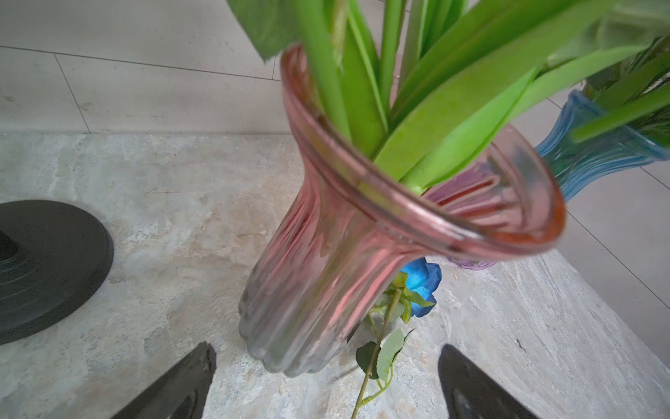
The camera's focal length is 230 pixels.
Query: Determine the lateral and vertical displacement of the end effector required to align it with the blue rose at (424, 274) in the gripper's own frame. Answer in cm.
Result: 10.4 centimetres right and 7.5 centimetres down.
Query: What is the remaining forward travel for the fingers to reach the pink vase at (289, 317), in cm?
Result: 4.1 centimetres.
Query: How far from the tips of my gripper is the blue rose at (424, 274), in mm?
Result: 186 millimetres.
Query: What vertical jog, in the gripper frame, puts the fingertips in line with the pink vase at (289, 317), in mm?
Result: 29 millimetres down.
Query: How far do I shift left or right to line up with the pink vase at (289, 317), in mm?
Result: 23 millimetres left.
